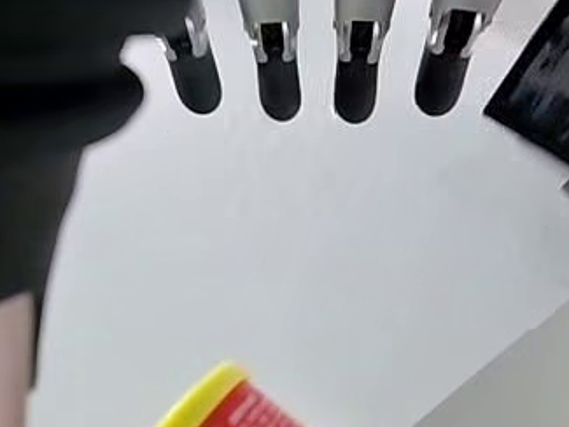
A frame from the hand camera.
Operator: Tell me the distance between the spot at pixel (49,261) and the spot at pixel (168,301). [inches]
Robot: Best guess: 22.7 inches.
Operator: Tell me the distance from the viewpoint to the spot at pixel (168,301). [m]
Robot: 0.627 metres from the camera.
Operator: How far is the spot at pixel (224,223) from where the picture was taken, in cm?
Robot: Somewhere near 66.9 centimetres.
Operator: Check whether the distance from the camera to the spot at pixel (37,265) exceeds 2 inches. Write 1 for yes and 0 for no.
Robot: 1
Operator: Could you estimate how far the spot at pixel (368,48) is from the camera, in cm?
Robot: Estimated at 17.7 centimetres.
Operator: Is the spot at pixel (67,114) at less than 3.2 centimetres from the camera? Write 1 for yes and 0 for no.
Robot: 0
